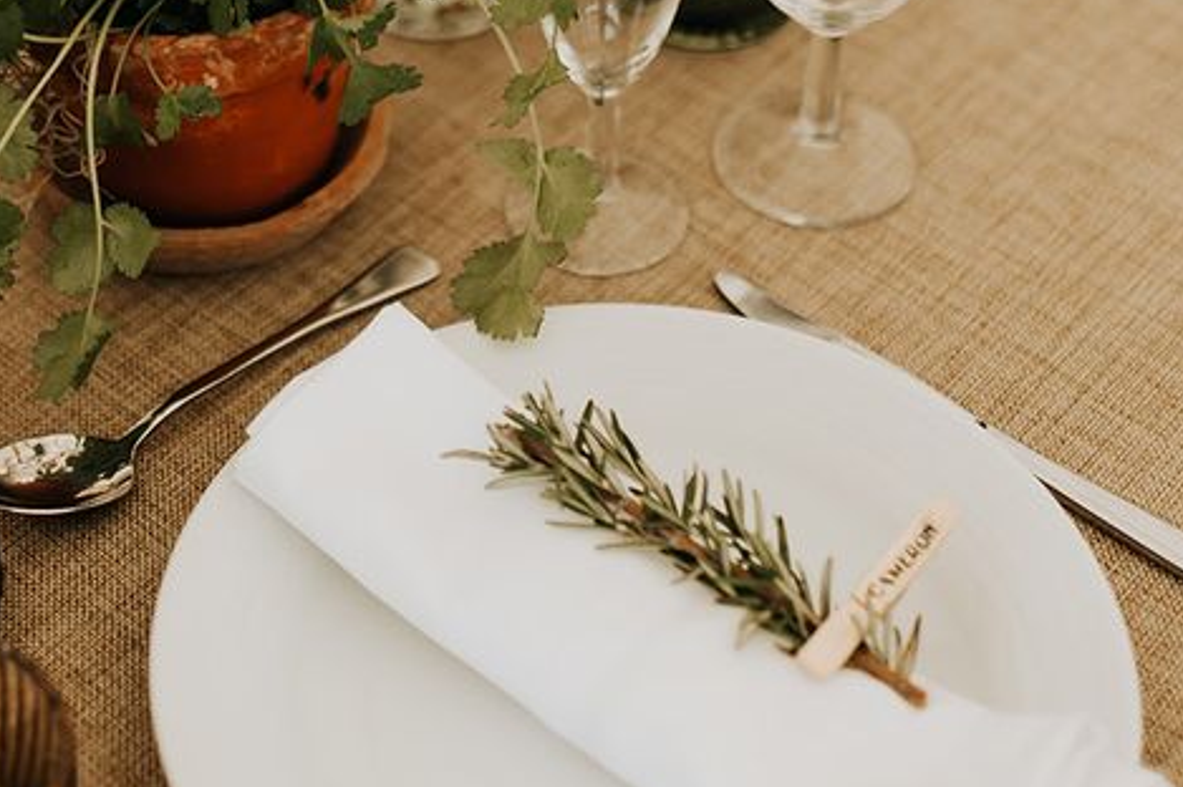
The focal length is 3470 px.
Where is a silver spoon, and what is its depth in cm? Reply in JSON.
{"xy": [109, 460], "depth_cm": 98.7}
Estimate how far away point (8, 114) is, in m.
0.980
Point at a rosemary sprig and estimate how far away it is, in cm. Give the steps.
Pixel: (684, 525)
Edges: (503, 419), (926, 697)
Size in pixels = sqrt((926 - 503)^2 + (697 - 419)^2) = 506 px
Actual size: about 13.4 cm
Distance = focal length * actual size / size in pixels = 3470 * 13.4 / 506 = 91.9 cm
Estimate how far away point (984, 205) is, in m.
1.082
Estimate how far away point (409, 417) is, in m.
0.951
